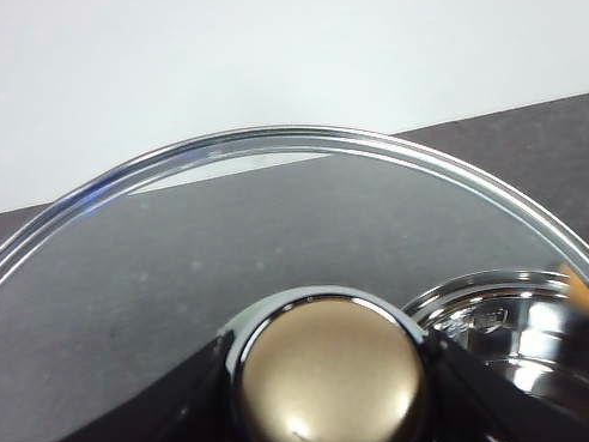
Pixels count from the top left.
From the camera, how far is the lid near (178, 260), in inches?
27.6
Checking: how far is pixel (492, 389) from my camera right now, in inches?
3.7
Distance to pixel (187, 2) exceeds distance to pixel (32, 362) by how much, in inches?
4.0
Looking at this photo, what's the depth of pixel (586, 175), in inches?
27.8
i need the depth for pixel (331, 240)
Report lengths in inches.
27.1
